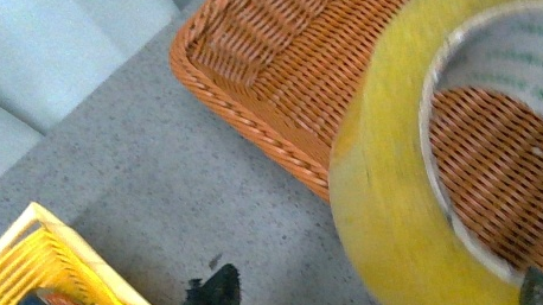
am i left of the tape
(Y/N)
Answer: Y.
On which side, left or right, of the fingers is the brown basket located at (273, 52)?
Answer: Left.
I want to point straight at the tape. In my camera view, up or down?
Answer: Up.
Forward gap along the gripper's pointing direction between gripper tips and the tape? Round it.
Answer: 0.06 metres.
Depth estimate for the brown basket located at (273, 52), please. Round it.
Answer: 0.37 metres.
